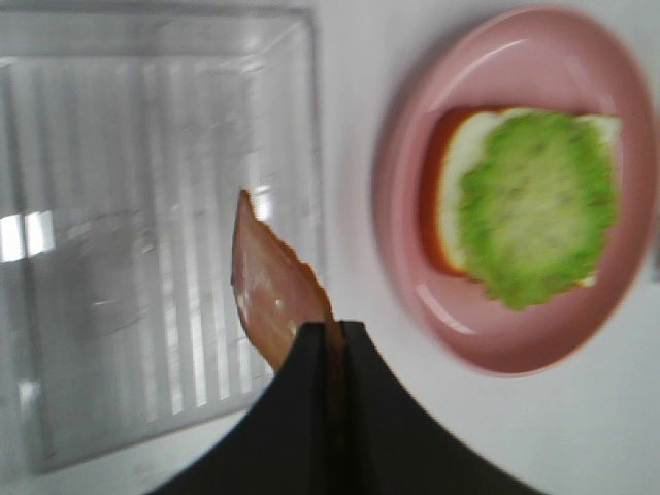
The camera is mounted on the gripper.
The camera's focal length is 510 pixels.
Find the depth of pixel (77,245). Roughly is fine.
Somewhere near 0.22 m.
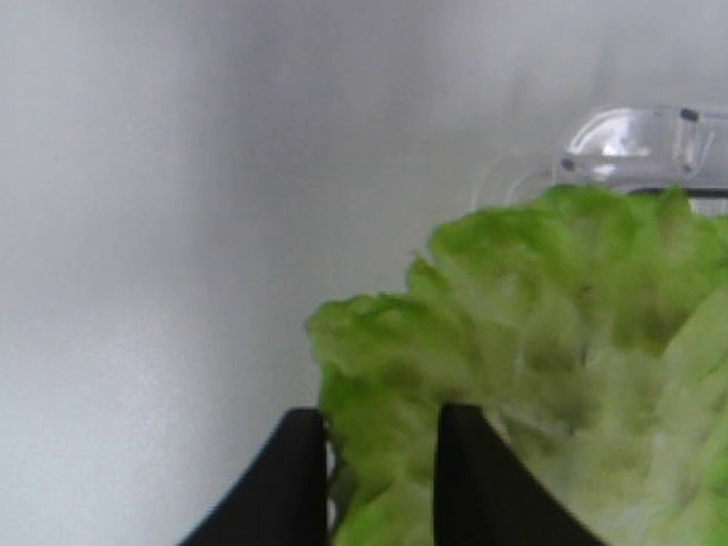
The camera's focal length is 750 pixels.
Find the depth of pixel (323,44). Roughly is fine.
Somewhere near 0.15 m.
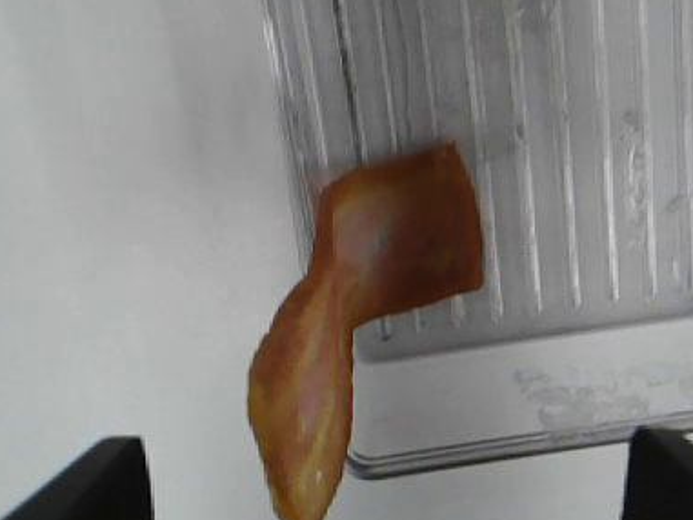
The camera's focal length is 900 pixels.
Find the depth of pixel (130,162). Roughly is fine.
Somewhere near 0.24 m.
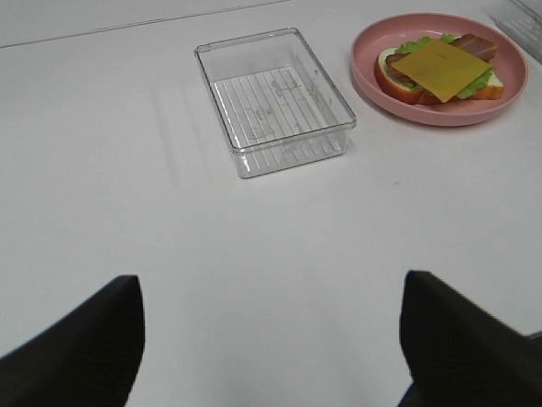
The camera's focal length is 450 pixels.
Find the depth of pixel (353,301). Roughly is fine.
Somewhere near 0.39 m.
